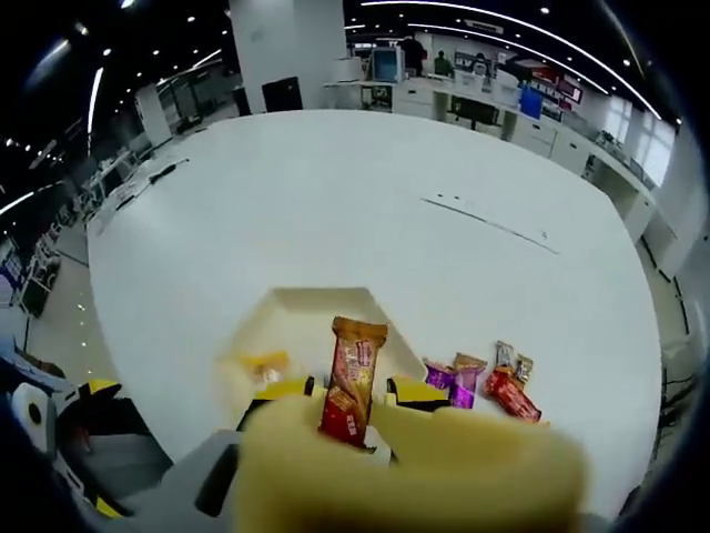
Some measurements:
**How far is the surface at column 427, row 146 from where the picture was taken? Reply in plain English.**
The camera sees the surface at column 427, row 146 at a depth of 58.2 centimetres.

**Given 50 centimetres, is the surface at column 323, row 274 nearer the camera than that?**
yes

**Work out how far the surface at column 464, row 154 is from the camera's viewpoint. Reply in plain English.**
The camera sees the surface at column 464, row 154 at a depth of 54.7 centimetres.

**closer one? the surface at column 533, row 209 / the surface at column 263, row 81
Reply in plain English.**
Of the surface at column 533, row 209 and the surface at column 263, row 81, the camera is closer to the surface at column 533, row 209.

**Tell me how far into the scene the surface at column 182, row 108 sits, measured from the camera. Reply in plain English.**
The range from the camera to the surface at column 182, row 108 is 358.8 centimetres.

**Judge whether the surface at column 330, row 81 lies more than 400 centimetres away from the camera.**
no

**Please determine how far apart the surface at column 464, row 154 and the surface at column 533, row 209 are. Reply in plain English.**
distance from the surface at column 464, row 154 to the surface at column 533, row 209 is roughly 26.1 centimetres

